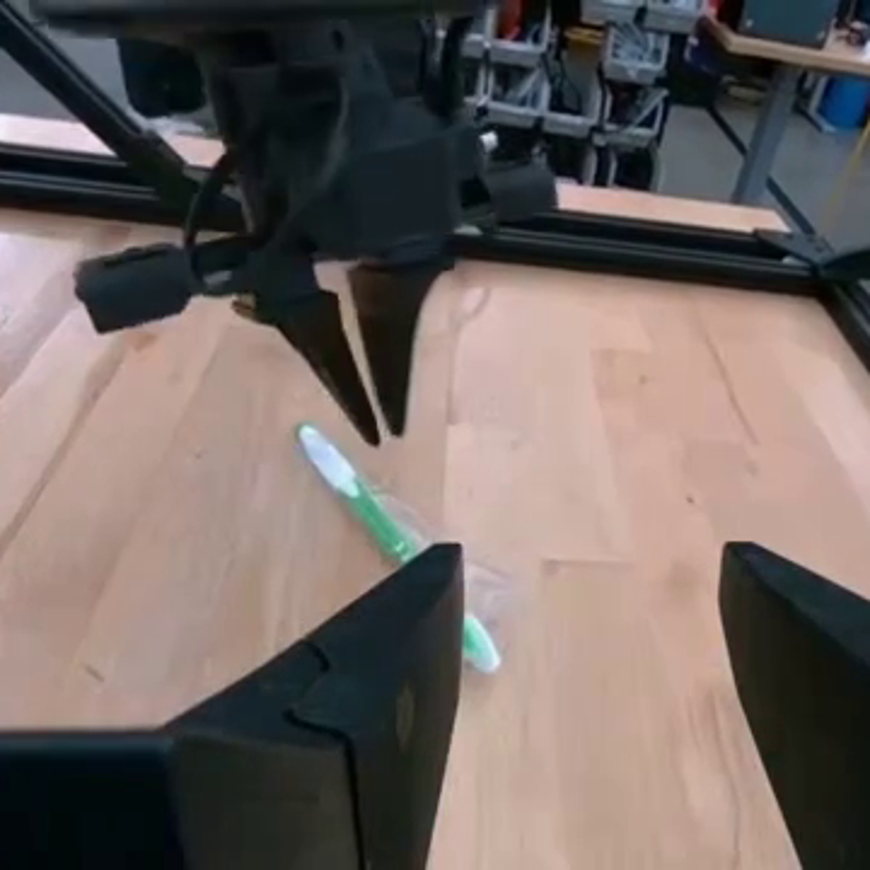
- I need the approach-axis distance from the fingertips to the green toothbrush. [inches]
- 9.8 inches
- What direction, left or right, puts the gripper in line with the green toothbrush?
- Left
